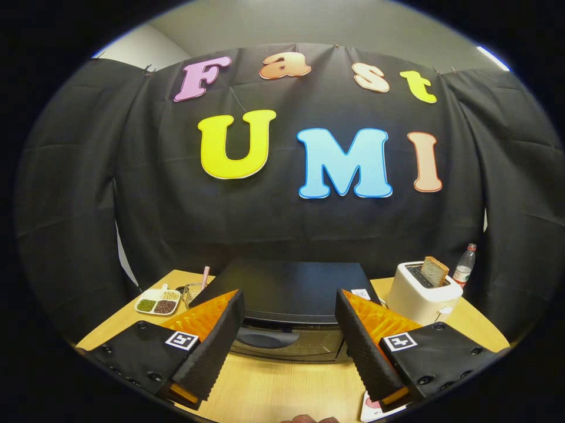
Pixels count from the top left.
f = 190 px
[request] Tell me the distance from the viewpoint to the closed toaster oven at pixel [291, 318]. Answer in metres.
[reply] 0.245
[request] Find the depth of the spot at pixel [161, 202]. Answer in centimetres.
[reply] 71.1
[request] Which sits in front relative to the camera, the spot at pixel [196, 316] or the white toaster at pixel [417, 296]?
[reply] spot at pixel [196, 316]
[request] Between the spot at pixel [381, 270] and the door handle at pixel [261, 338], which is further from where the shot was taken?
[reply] spot at pixel [381, 270]
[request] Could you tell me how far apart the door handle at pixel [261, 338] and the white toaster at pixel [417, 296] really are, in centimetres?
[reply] 34.1
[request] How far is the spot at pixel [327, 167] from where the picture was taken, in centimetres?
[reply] 64.8
